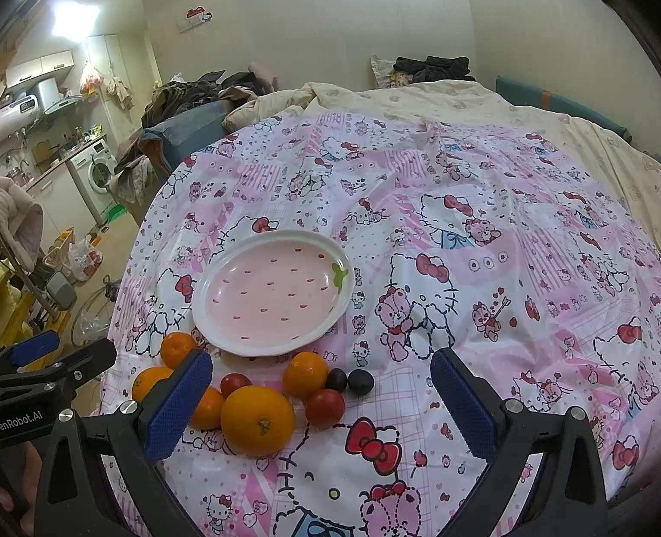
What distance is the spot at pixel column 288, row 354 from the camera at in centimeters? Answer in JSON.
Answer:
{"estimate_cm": 25.6}
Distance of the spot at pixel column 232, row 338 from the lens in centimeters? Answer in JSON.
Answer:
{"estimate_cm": 26.7}
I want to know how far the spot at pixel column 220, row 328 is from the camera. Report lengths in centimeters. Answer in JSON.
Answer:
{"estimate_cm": 27.6}
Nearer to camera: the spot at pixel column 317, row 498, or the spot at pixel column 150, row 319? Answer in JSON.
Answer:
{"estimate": "spot at pixel column 317, row 498"}
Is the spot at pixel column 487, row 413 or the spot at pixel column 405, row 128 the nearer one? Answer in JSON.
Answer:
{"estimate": "spot at pixel column 487, row 413"}
